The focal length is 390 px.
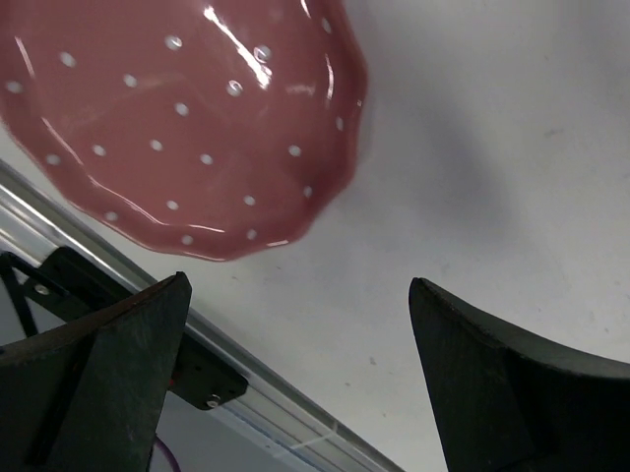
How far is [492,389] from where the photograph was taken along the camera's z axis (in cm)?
8.0

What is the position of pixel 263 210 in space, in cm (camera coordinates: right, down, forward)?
(-3.1, -1.7, 23.6)

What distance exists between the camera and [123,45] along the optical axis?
190 mm

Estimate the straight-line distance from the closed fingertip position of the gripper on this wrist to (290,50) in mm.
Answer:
113

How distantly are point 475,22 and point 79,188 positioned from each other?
238 mm

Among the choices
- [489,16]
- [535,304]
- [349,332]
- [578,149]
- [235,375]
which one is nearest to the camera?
[489,16]

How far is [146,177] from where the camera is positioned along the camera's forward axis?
9.19 inches

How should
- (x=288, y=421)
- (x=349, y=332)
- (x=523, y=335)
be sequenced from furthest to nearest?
(x=288, y=421)
(x=349, y=332)
(x=523, y=335)

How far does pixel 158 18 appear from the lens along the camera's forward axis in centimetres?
18.1

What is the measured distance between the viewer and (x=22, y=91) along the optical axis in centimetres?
20.7

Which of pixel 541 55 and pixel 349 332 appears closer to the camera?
pixel 541 55

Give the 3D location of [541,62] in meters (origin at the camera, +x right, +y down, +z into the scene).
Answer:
(0.108, -0.083, 0.180)

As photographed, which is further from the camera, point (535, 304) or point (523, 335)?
point (535, 304)

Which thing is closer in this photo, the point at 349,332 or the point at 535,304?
the point at 535,304

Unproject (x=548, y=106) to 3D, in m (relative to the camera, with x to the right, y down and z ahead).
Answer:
(0.118, -0.066, 0.191)

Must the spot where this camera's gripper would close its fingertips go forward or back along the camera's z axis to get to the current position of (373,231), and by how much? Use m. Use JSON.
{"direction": "forward", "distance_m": 0.097}

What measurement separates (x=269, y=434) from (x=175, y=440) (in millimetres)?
120

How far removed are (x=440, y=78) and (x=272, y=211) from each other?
11.8 centimetres

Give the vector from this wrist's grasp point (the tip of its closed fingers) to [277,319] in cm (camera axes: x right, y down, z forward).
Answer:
(-2.3, 4.6, 15.6)

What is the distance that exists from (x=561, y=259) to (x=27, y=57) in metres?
0.326

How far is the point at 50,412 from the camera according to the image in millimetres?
73

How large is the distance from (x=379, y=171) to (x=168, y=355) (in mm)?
149

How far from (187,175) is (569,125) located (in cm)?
20.9

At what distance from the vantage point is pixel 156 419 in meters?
0.119

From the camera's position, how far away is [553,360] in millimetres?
72

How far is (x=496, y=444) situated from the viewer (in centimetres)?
7.8

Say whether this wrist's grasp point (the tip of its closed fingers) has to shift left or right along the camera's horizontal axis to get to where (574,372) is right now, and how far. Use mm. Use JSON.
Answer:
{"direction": "right", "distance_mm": 47}
